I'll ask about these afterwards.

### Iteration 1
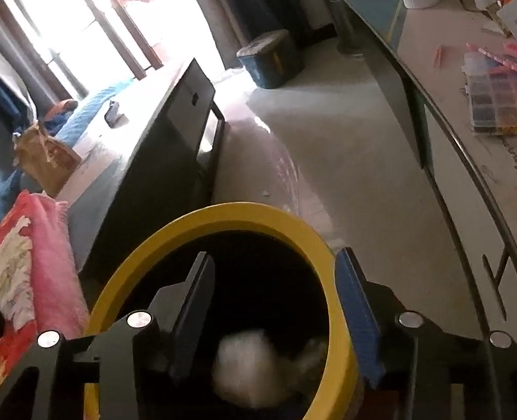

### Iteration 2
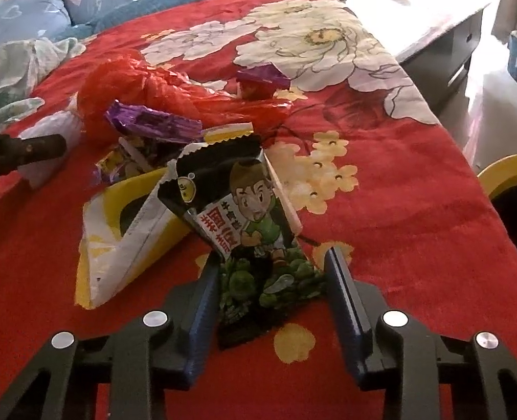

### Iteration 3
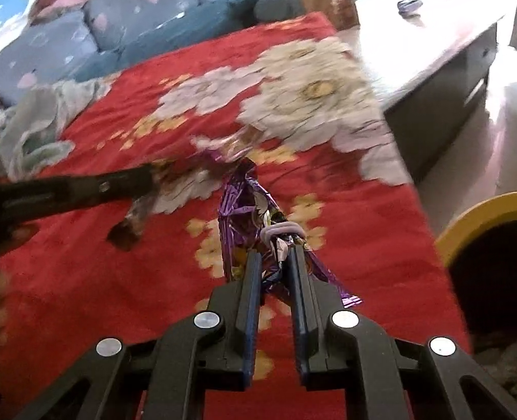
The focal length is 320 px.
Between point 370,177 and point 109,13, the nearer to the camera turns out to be point 370,177.
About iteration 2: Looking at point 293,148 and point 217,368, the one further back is point 293,148.
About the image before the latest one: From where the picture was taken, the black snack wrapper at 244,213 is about 114 millimetres away.
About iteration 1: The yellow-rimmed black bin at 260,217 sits 278 millimetres from the camera.
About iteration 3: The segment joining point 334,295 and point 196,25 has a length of 2158 millimetres.
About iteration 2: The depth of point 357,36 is 266 millimetres.
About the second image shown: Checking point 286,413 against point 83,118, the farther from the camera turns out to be point 83,118.
